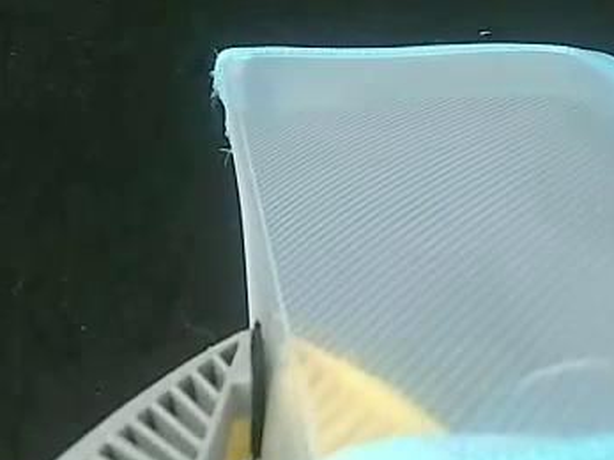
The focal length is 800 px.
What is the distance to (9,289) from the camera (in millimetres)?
257

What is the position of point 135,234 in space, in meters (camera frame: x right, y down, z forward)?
(-0.056, 0.001, 0.264)

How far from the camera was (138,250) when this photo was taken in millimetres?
262

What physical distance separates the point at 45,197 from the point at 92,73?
0.161 feet

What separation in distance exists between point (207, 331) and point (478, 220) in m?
0.090

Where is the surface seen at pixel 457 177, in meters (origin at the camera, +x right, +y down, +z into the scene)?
(0.047, -0.016, 0.251)

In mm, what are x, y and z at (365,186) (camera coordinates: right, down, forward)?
(18, -14, 251)

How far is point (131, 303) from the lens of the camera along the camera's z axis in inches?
10.04

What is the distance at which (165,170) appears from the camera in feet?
0.895

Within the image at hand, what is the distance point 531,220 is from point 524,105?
0.163 feet

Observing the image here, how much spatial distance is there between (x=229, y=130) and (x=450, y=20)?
0.094 metres

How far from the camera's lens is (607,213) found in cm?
24.2

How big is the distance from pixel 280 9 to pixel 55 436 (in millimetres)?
166

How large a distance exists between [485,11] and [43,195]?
0.170 metres

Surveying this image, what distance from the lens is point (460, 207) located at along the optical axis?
0.797 feet

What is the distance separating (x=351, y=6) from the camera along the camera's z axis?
29.8 centimetres

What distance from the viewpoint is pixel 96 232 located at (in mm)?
264

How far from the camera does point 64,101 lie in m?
0.283
